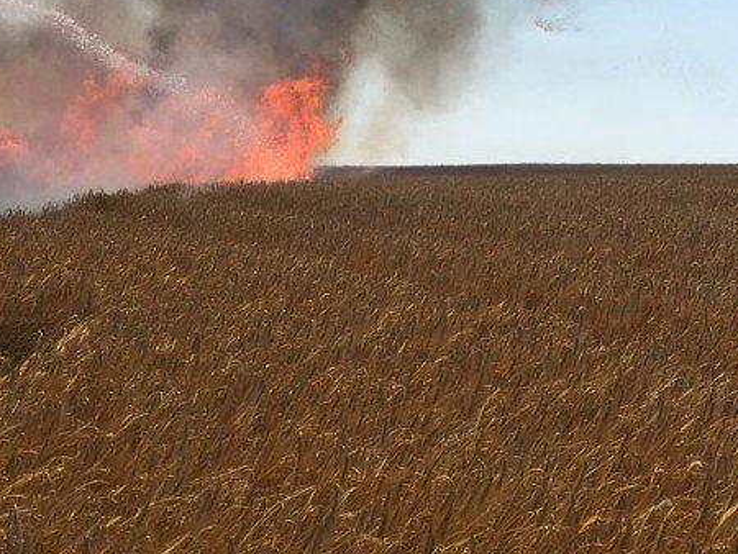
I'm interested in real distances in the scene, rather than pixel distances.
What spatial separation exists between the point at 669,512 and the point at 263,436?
1.95m

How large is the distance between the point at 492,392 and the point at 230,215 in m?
14.4

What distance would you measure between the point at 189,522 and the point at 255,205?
63.4 feet

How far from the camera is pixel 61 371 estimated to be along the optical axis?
684 centimetres

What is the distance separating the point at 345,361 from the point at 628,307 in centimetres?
374

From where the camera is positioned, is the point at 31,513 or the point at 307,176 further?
the point at 307,176

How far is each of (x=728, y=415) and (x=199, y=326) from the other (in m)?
3.59

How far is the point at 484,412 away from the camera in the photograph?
5845mm

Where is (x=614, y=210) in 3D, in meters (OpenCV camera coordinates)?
(4.27, -1.14, 20.60)

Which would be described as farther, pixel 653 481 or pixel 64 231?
pixel 64 231

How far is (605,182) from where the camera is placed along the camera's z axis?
3429 cm

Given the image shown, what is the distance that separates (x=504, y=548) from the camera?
4041 mm

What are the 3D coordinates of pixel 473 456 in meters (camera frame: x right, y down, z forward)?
(0.44, 0.74, 5.05)

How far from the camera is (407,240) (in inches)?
611

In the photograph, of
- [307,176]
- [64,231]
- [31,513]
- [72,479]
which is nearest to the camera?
[31,513]

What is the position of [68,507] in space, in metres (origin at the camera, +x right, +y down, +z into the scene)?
(-1.05, 0.80, 4.50)

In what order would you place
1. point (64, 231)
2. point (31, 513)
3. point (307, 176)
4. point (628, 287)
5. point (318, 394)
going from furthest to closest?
point (307, 176) → point (64, 231) → point (628, 287) → point (318, 394) → point (31, 513)

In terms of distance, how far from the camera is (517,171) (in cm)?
6538

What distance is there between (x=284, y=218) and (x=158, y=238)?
4367 millimetres

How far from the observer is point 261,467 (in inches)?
200

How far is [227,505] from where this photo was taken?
4.46 m

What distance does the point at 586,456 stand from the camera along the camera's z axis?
16.1 feet

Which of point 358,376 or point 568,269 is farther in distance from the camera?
point 568,269
